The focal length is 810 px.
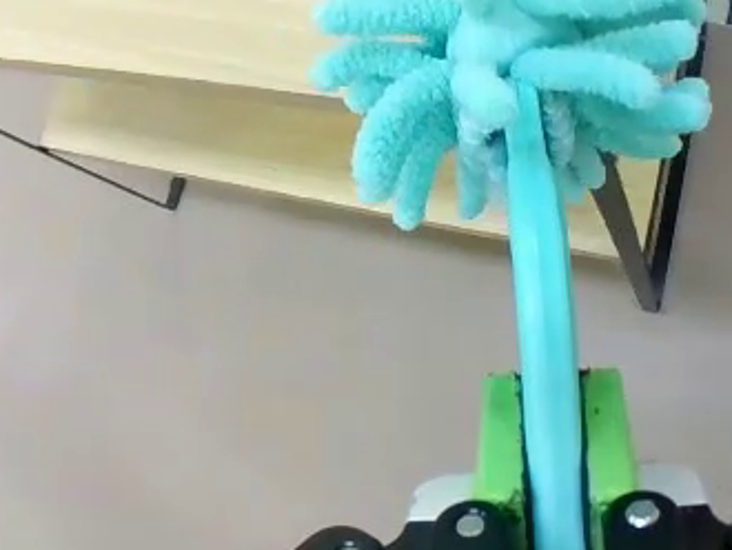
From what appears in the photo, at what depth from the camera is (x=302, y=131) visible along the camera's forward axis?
16.51 inches

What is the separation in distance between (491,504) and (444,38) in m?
0.077

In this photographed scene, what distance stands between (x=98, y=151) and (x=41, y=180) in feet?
0.910

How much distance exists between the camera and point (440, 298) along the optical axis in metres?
0.549

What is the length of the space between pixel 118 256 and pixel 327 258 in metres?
0.194

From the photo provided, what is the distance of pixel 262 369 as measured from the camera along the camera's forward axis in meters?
0.590

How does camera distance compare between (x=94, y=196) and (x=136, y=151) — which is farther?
(x=94, y=196)

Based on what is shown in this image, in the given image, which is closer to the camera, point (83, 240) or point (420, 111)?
point (420, 111)

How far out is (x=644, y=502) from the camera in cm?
10.9

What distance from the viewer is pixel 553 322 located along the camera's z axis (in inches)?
5.11

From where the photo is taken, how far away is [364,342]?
0.564m

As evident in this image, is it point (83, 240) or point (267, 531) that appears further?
point (83, 240)

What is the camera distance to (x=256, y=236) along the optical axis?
24.10 inches

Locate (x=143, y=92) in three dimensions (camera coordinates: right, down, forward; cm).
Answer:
(-13.6, -10.8, 46.7)

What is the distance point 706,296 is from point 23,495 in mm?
582

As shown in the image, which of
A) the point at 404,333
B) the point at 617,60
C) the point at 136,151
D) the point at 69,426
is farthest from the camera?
the point at 69,426

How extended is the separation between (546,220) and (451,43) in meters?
0.034

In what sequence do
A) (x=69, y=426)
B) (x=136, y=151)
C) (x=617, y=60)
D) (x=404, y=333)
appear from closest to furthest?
(x=617, y=60)
(x=136, y=151)
(x=404, y=333)
(x=69, y=426)

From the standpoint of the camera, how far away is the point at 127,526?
615mm

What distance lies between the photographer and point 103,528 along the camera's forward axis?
0.624 m

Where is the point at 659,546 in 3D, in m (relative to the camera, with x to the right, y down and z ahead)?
(0.038, 0.037, 0.099)

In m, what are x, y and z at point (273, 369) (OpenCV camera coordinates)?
(-0.068, 0.069, 0.587)

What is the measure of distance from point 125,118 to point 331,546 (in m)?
0.409
